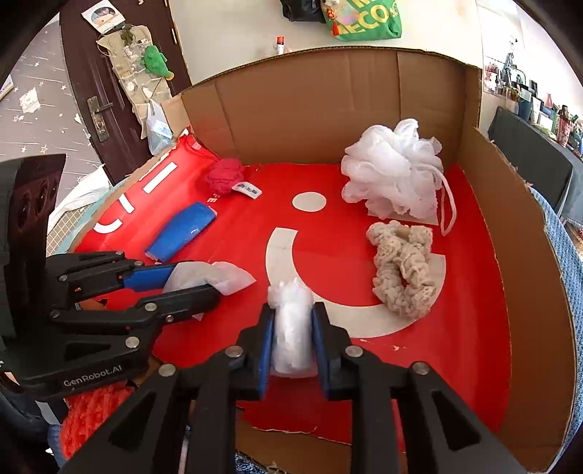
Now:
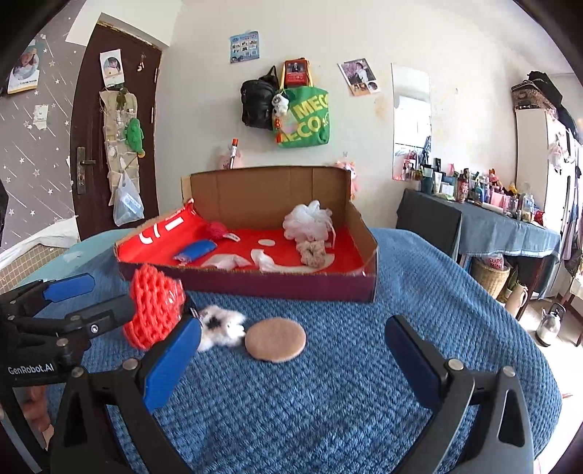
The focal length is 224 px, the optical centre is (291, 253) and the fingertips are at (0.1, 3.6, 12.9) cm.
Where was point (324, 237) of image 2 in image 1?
[430, 209]
